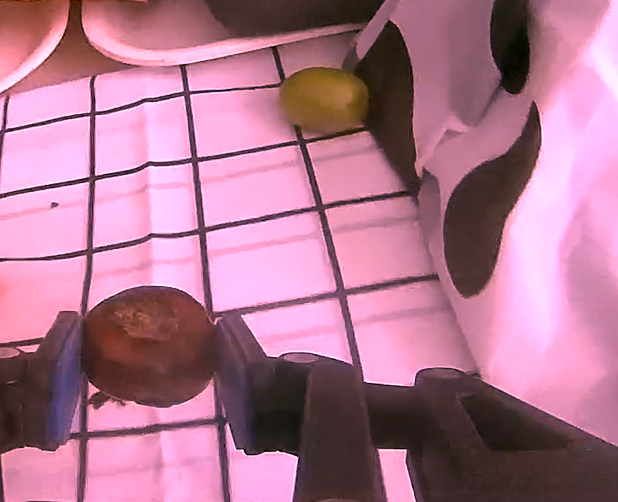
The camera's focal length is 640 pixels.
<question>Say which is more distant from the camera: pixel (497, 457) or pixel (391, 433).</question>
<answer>pixel (391, 433)</answer>
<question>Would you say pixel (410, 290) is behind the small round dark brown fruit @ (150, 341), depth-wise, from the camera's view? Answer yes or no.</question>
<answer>yes</answer>
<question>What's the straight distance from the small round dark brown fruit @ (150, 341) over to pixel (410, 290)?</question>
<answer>12.1 cm</answer>
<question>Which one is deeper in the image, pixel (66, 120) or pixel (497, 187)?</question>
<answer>pixel (66, 120)</answer>
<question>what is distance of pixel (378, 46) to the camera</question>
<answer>27.2 cm</answer>
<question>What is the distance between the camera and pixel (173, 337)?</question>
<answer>13.5 cm</answer>
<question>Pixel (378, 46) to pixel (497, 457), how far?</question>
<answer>22.9 cm</answer>
